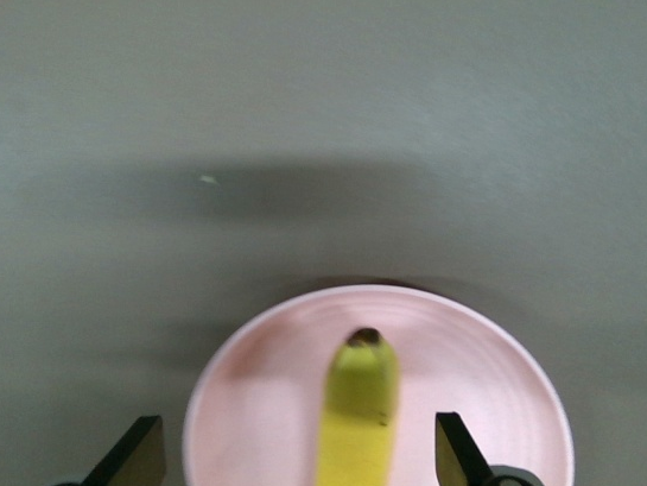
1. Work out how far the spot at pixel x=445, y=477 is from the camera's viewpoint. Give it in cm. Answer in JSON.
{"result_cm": 13.3}
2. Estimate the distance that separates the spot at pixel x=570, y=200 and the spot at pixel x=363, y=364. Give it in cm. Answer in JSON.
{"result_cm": 13.4}
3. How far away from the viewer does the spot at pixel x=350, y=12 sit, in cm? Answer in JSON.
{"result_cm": 22.8}
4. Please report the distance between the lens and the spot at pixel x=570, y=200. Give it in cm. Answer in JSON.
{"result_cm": 22.9}
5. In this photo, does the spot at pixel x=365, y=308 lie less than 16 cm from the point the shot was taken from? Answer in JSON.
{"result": false}
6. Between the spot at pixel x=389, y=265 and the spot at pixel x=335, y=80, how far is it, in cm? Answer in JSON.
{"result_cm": 9.9}
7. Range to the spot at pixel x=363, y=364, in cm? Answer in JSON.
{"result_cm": 23.9}
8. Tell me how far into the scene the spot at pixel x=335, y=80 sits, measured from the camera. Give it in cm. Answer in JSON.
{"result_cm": 23.3}
